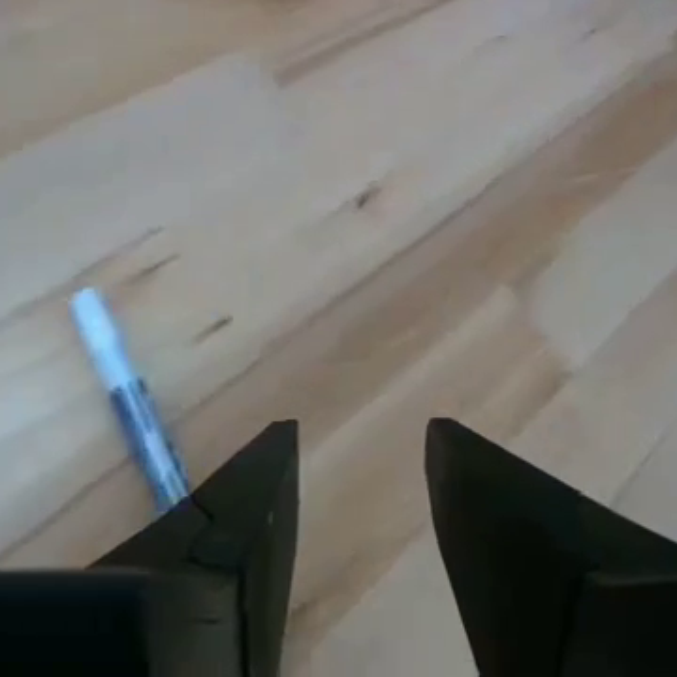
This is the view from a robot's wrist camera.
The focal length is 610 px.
The straight-line distance between the gripper tips and the white cap at column 98, row 335 is 10.6 centimeters.
